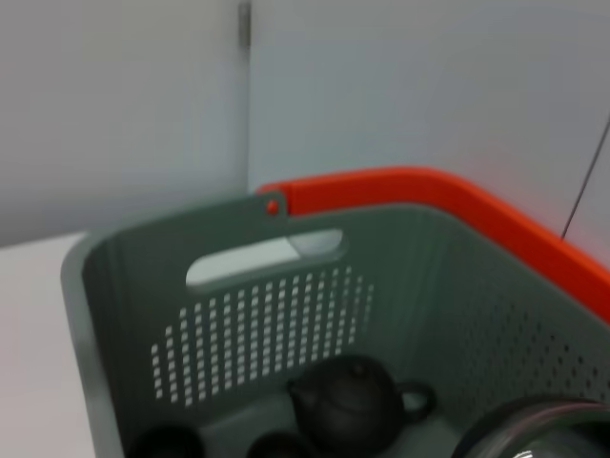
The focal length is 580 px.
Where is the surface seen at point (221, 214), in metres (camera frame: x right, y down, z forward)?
(-0.053, -0.010, 0.345)

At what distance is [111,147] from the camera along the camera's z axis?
0.648 m

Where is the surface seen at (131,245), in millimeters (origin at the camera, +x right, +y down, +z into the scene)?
(-99, 8, 319)

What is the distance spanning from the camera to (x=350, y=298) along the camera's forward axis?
428mm

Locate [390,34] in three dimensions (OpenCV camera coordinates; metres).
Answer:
(0.060, -0.147, 0.436)

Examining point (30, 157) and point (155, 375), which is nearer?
point (155, 375)

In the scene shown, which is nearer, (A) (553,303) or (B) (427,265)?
(A) (553,303)

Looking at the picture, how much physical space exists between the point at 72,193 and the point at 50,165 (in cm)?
4.2

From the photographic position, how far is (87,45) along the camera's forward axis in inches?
22.68

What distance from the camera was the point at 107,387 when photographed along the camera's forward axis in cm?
26.1

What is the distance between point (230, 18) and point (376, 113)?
0.753ft

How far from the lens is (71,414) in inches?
17.20

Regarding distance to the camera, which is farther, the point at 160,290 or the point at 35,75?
the point at 35,75

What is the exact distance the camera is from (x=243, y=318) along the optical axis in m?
0.396

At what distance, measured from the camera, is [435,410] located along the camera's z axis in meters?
0.456

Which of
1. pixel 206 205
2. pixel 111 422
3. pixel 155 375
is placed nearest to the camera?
pixel 111 422

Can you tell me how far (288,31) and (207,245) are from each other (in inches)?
11.22

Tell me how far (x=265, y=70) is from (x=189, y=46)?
0.274 feet

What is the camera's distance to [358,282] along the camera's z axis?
423mm

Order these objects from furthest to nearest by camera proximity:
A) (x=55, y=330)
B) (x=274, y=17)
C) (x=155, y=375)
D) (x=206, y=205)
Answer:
(x=274, y=17)
(x=55, y=330)
(x=155, y=375)
(x=206, y=205)

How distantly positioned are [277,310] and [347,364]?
0.227 feet

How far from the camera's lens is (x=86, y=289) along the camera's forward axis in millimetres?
282

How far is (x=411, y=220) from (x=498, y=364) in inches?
4.38
